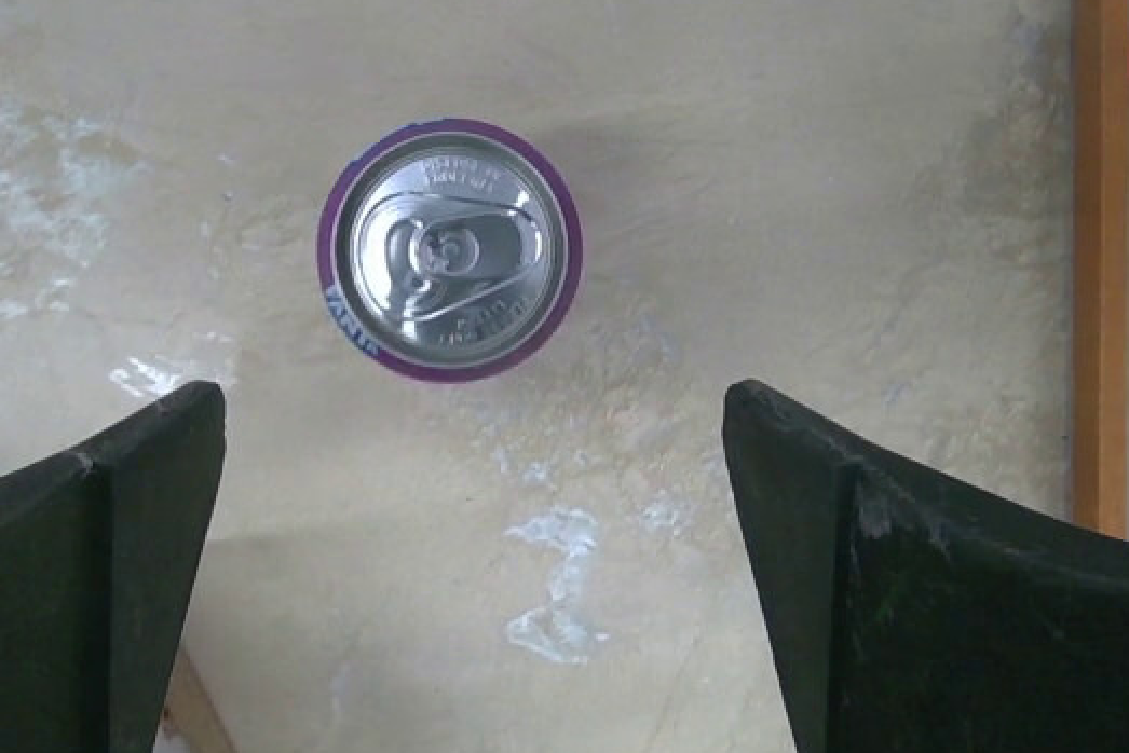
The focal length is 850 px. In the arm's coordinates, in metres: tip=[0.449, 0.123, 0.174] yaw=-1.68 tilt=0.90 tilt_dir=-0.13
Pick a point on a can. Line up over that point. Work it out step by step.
Can: pixel (450, 231)
Where the gripper would land: (471, 379)
Offset right in the picture ≈ -0.005 m
Offset up in the picture ≈ 0.034 m
Picture right, in the arm's axes = (cos(yaw), sin(yaw)) = (cos(-1.68), sin(-1.68)) = (-0.109, -0.994)
Picture up, in the arm's axes = (-sin(yaw), cos(yaw)) = (0.994, -0.109)
Move = offset right · picture right + offset up · picture up = -0.005 · (-0.109, -0.994) + 0.034 · (0.994, -0.109) = (0.034, 0.001) m
New position = tip + move = (0.449, 0.123) + (0.034, 0.001) = (0.483, 0.124) m
Length of the move = √(0.034² + 0.001²) = 0.034 m
Already lined up (within 0.02 m)? 0.034 ≥ 0.02, so no
